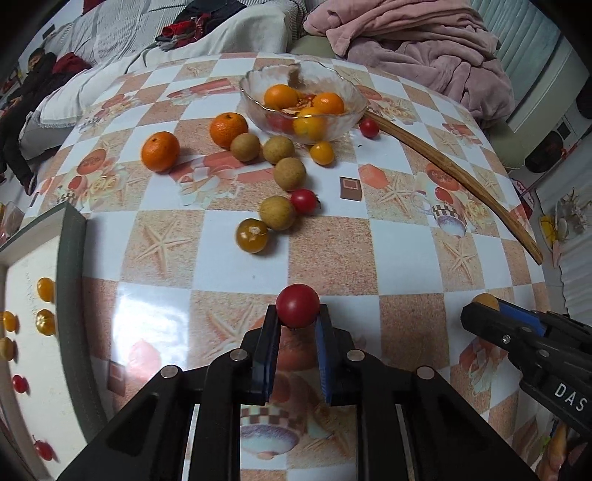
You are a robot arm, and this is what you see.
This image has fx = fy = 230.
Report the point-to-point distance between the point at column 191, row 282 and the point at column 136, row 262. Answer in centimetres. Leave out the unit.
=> 5.2
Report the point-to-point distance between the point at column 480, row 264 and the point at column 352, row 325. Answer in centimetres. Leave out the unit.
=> 16.1
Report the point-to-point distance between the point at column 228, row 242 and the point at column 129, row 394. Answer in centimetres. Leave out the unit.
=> 13.8
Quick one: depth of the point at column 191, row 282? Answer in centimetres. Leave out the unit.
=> 14.3
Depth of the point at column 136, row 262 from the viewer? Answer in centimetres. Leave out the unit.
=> 14.2
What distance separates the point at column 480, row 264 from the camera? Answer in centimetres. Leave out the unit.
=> 18.1
